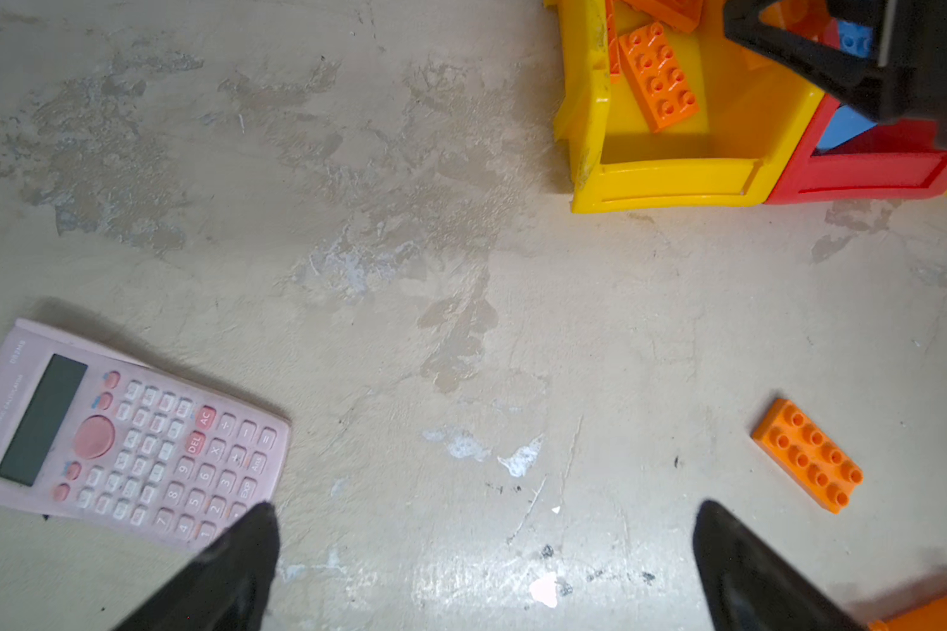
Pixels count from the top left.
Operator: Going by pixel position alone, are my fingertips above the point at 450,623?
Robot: Yes.
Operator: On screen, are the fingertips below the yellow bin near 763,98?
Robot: Yes.
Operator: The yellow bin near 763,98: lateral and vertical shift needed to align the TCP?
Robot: Right: 0.162 metres, up: 0.064 metres.
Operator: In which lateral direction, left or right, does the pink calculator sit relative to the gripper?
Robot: Left.
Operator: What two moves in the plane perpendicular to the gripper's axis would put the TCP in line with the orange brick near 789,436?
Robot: Right: 0.190 metres, down: 0.112 metres.
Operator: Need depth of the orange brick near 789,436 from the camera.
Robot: 0.262 metres.
